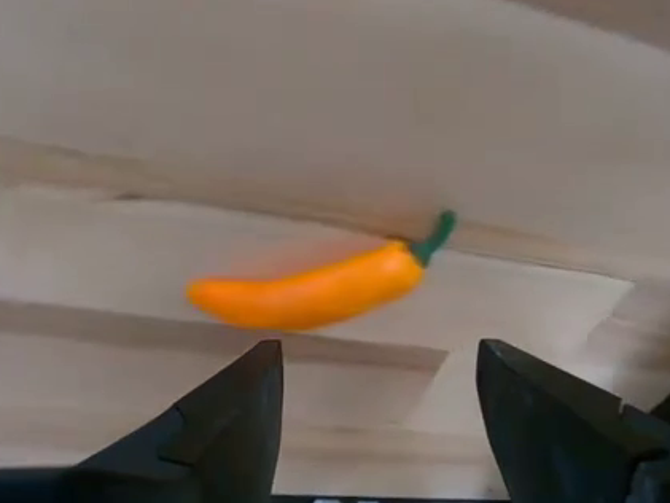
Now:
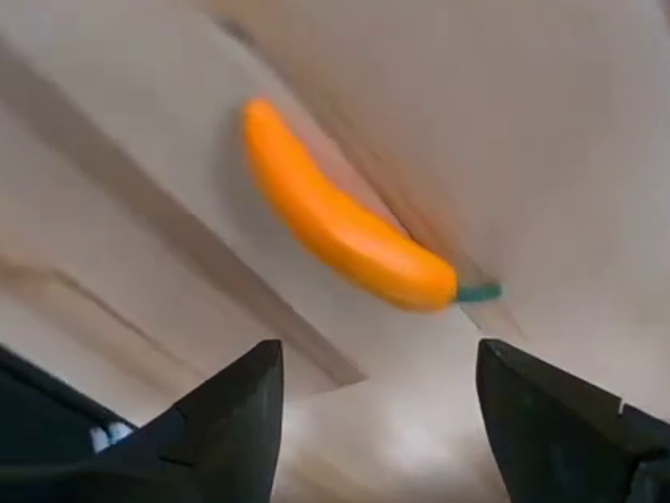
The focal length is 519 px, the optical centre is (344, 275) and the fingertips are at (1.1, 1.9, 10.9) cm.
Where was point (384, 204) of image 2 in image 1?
[327, 226]
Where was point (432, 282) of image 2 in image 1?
[406, 268]
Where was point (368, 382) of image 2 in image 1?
[449, 355]
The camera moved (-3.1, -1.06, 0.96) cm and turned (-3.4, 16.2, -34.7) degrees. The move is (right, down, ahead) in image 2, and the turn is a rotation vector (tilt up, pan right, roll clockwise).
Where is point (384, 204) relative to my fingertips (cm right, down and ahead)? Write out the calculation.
Match in image 1: (327, 226)
Lens distortion: small
Without the rotation = (327, 226) rotated by (3.4, -16.2, 34.7) degrees = (226, 148)
Parallax in x = 226 - 384 = -158 px
Pixels from centre = 226 - 344 = -118 px
Depth = (focal length × move right - pixels from centre × move ahead) / parallax = (519 × (-3.1) - (-118) × 0.96) / (-158) = (-1608.9 - (-113.28)) / (-158) = -1495.62 / (-158) = 9.5 cm
Right of the camera = (x - centre x) × depth / focal length = (384 - 344) × 9.5 / 519 = 0.7 cm
Down from the camera = (y - centre y) × depth / focal length = (204 - 275) × 9.5 / 519 = -1.3 cm
From the fingertips = (right, down, depth) - fingertips = (0.7, -1.3, 9.5) - (1.1, 1.9, 10.9) = (-0.4, -3.2, -1.4) cm
Would closing now pinch that exact spot? no
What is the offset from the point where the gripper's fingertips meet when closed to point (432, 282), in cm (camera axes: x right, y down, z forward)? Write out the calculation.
Match in image 1: (406, 268)
Lens distortion: small
Without the rotation = (406, 268) rotated by (3.4, -16.2, 34.7) degrees = (269, 232)
Parallax in x = 269 - 432 = -163 px
Pixels from centre = 269 - 344 = -75 px
Depth = (focal length × move right - pixels from centre × move ahead) / parallax = (519 × (-3.1) - (-75) × 0.96) / (-163) = (-1608.9 - (-72)) / (-163) = -1536.9 / (-163) = 9.4 cm
Right of the camera = (x - centre x) × depth / focal length = (432 - 344) × 9.4 / 519 = 1.6 cm
Down from the camera = (y - centre y) × depth / focal length = (282 - 275) × 9.4 / 519 = 0.1 cm
From the fingertips = (right, down, depth) - fingertips = (1.6, 0.1, 9.4) - (1.1, 1.9, 10.9) = (0.5, -1.8, -1.5) cm
Would closing now pinch that exact spot? no
